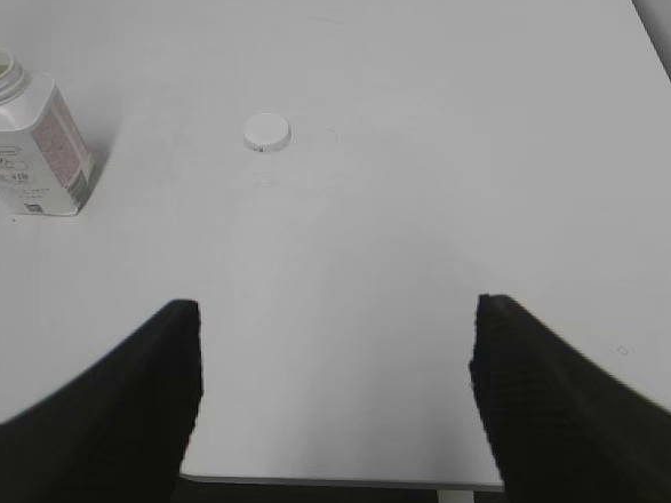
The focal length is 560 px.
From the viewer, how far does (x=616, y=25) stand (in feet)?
1.803

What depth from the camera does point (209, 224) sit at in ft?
1.383

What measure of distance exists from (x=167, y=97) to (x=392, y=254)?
25.4cm

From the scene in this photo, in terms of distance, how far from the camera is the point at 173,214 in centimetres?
42.7

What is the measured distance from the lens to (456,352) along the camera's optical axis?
1.195 feet

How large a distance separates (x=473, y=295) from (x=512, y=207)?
0.086m

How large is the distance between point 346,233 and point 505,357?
315 millimetres

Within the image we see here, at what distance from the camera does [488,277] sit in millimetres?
394

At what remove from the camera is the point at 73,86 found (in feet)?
1.660

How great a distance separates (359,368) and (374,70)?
0.290 meters

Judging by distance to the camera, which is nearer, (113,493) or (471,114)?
(113,493)

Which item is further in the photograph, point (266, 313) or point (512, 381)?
point (266, 313)

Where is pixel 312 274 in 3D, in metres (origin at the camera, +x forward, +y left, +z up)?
(0.396, 0.016, -0.016)

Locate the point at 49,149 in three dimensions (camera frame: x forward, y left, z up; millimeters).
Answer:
(377, 190, 68)

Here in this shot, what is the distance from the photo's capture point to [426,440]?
33.5 centimetres

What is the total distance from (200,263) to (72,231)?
4.00 inches

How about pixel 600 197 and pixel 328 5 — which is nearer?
pixel 600 197

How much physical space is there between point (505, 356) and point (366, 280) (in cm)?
29.1

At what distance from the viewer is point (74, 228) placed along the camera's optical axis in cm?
42.1

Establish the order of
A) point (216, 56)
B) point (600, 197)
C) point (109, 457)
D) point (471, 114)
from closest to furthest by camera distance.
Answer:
point (109, 457)
point (600, 197)
point (471, 114)
point (216, 56)

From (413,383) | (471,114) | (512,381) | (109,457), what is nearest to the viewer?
(109,457)

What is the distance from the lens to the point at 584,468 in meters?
0.075

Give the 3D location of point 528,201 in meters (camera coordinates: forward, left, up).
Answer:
(0.430, -0.149, 0.038)
